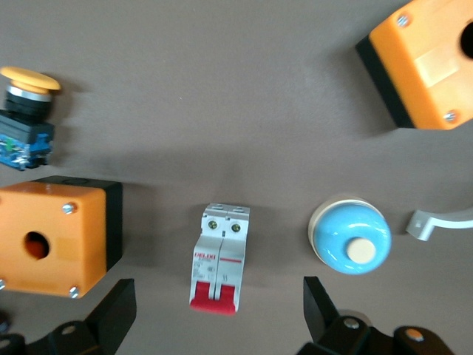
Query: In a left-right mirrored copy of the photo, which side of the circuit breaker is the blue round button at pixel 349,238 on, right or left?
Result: left
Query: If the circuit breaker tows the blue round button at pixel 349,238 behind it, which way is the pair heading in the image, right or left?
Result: left
